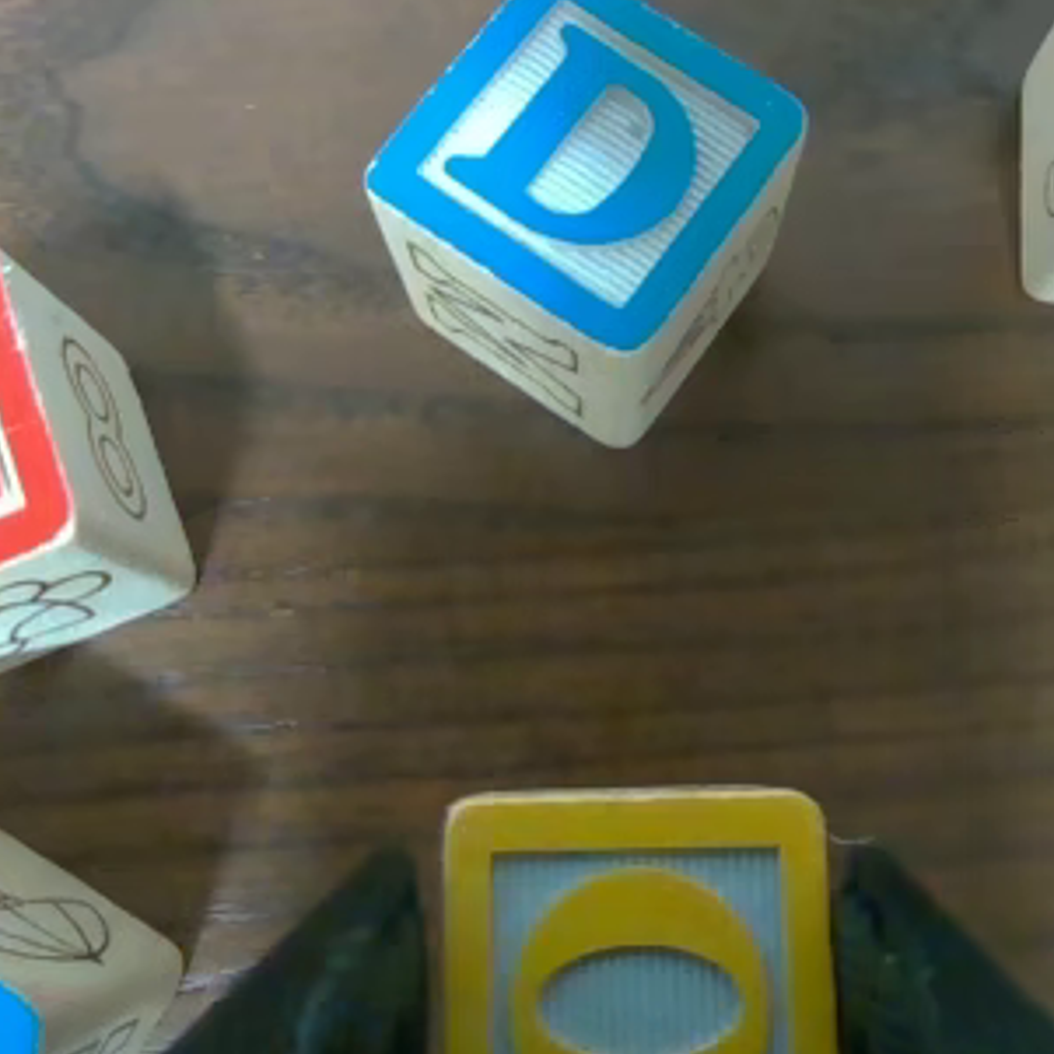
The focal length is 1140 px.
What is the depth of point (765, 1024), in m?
0.087
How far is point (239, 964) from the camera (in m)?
0.115
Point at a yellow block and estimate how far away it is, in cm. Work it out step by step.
Location: (632, 845)
Opposite edges: (446, 964), (828, 964)
Apparent size = 828 - 446 = 382 px
Real size ~ 3.0 cm
Depth = focal length * real size / apparent size = 1140 * 3.0 / 382 = 9.0 cm
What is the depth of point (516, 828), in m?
0.093
